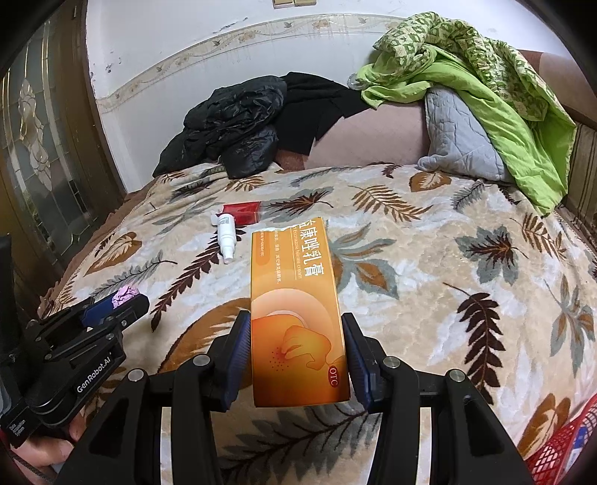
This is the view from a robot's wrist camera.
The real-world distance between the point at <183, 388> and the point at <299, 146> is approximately 66.3 cm.
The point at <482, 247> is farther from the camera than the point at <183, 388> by 19.9 cm.
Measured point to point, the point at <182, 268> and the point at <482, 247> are 46.2 cm apart.
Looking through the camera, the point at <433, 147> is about 50.1 cm away.
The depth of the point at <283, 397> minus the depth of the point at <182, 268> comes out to -23.2 cm.
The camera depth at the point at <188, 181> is 61.6 cm.
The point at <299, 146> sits 61.1 cm from the camera.
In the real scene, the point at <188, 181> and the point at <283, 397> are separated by 68.0 cm, point to point.
